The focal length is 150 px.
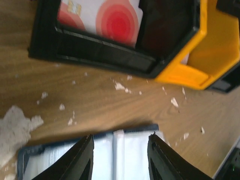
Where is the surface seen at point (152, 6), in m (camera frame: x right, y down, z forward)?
(0.037, -0.095, 0.162)

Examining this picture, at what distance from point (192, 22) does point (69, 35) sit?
3.99 inches

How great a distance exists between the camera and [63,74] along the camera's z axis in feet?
0.434

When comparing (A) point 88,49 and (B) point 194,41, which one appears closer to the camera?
(A) point 88,49

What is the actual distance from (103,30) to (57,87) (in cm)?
7.0

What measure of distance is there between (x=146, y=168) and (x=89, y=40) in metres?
0.151

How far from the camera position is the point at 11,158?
0.108 m

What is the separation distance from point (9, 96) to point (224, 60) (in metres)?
0.256

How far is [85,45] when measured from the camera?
4.05 inches

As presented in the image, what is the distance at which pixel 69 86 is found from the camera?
135mm

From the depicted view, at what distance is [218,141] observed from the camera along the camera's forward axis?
354 millimetres

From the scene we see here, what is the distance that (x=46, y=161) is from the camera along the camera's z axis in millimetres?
114

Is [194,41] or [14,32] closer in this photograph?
[14,32]

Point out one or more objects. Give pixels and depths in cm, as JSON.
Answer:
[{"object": "black tray", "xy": [93, 49], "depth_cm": 10.8}]

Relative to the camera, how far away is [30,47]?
0.288 feet

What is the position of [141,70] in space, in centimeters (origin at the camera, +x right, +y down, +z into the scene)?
(2.2, -2.1, 14.5)

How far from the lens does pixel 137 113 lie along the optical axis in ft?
0.619

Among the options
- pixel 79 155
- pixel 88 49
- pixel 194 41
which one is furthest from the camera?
pixel 194 41
